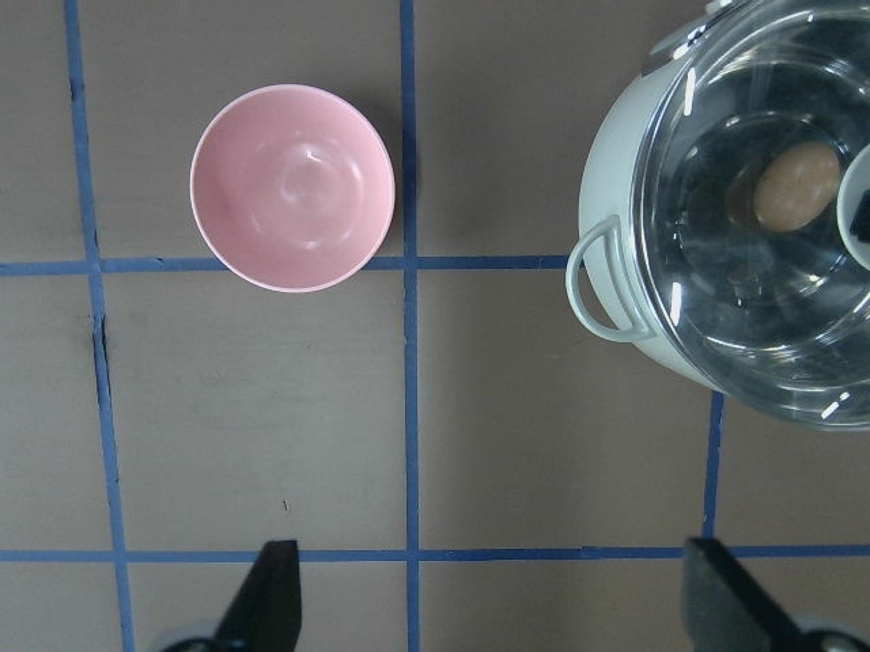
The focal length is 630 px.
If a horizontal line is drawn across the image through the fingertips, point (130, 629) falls below it.
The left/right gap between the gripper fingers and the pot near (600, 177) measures 8.9 centimetres to the right.
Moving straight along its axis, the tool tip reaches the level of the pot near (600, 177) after 25.1 centimetres.
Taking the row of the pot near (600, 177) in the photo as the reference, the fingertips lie below it.
